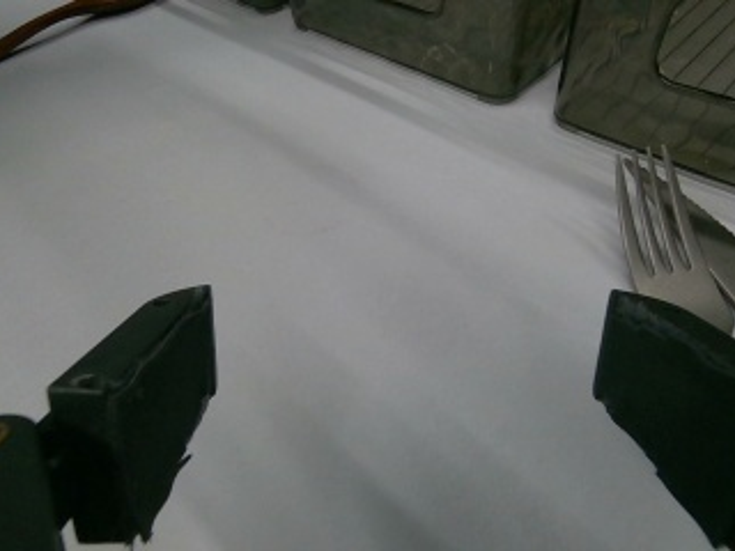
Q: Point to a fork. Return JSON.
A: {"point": [662, 230]}
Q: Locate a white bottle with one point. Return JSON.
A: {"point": null}
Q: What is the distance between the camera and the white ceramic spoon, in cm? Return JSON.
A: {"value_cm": null}
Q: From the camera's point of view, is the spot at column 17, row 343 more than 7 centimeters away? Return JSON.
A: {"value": true}
